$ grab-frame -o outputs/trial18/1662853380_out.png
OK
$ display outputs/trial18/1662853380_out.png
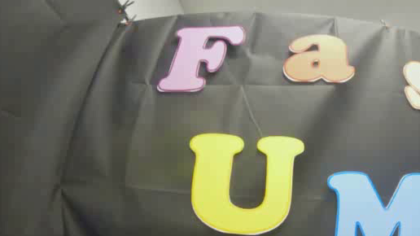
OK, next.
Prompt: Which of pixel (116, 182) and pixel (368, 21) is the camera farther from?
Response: pixel (368, 21)

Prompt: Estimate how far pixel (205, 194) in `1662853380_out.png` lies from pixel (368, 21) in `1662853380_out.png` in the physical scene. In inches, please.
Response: 44.6

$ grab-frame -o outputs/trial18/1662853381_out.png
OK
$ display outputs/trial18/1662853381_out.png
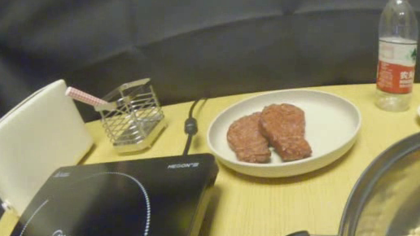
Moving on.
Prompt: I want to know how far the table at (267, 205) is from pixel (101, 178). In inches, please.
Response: 7.7

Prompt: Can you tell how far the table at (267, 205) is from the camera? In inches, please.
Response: 9.6

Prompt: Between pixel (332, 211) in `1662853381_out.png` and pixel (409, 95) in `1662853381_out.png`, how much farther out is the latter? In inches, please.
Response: 4.3

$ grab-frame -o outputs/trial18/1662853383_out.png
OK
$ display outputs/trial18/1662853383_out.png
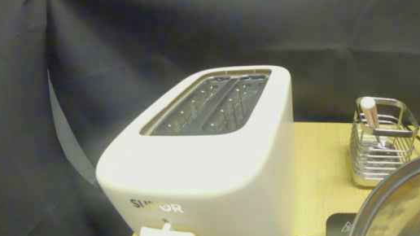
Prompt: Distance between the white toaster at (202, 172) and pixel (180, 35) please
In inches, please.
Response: 14.9

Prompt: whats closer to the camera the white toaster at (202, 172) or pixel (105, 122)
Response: white toaster at (202, 172)

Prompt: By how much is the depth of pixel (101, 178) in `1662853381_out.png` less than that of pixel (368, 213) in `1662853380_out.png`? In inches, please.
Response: 12.1

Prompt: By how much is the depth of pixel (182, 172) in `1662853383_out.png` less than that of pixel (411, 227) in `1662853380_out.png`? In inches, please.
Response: 15.2

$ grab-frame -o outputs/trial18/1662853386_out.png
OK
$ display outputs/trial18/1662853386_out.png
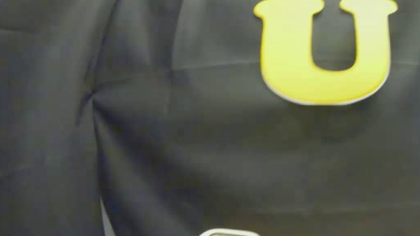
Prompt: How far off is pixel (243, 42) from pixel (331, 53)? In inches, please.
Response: 8.4

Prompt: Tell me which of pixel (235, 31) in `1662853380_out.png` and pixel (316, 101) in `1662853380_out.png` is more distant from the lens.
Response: pixel (235, 31) in `1662853380_out.png`

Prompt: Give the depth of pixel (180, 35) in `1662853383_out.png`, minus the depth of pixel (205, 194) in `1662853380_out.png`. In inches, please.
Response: -11.1

